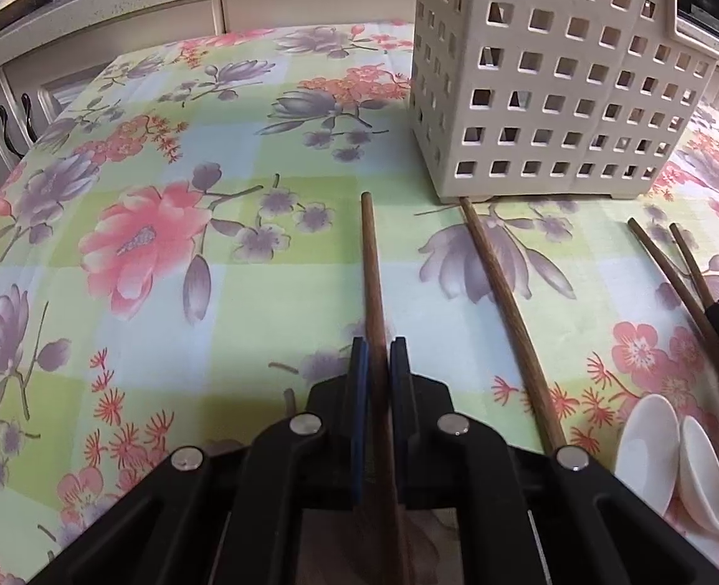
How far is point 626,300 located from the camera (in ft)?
0.484

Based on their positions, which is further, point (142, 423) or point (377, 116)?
point (377, 116)

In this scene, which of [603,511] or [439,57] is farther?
[439,57]

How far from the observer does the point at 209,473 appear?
0.222ft

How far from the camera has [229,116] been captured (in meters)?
0.230

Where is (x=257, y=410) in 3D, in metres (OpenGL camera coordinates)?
(-0.035, -0.041, -0.125)

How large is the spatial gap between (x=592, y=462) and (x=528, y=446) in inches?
2.31

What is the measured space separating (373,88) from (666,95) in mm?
196

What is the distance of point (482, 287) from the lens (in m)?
0.153

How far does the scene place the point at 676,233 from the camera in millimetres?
168

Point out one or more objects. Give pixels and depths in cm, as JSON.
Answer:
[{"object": "round table", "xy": [144, 245], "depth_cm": 16.6}, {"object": "white slotted basket", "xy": [549, 76], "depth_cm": 12.0}, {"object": "brown chopstick", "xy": [371, 270], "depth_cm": 15.4}, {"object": "loose chopstick", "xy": [506, 307], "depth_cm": 14.4}]

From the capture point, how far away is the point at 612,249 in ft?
0.541

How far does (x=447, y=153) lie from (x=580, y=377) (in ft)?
0.352

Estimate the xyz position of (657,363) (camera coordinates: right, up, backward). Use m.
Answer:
(0.128, -0.035, -0.129)

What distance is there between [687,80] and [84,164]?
14.43 inches

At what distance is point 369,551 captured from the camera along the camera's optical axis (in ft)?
0.325

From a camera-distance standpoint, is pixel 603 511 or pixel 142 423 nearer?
pixel 603 511

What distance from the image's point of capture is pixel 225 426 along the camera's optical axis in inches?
4.78
